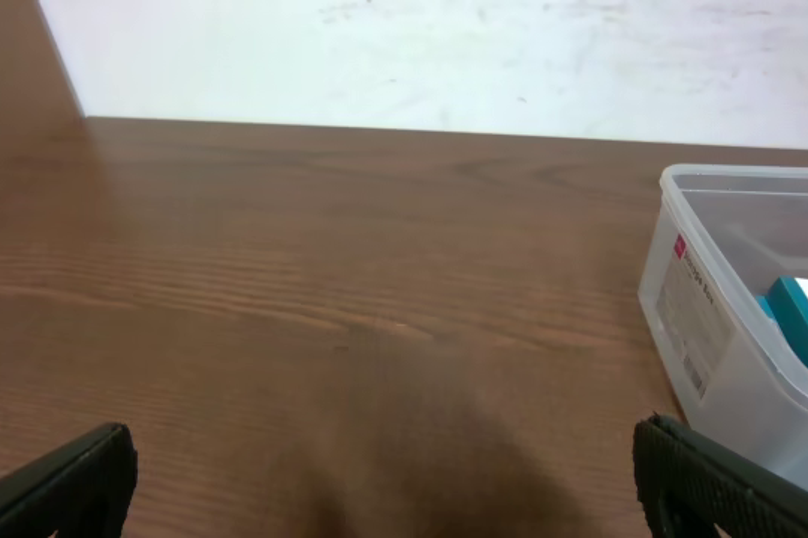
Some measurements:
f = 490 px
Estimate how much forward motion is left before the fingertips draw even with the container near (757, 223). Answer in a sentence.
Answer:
Only counting the approach direction, the container is forward of the fingertip plane by 23.8 centimetres.
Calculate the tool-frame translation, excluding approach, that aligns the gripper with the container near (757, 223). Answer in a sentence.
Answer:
Move the gripper 24.3 centimetres to the right and 4.3 centimetres down.
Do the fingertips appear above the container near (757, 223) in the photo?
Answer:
No.
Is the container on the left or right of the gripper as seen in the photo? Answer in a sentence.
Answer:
In the photo, the container is found to the right of the gripper.
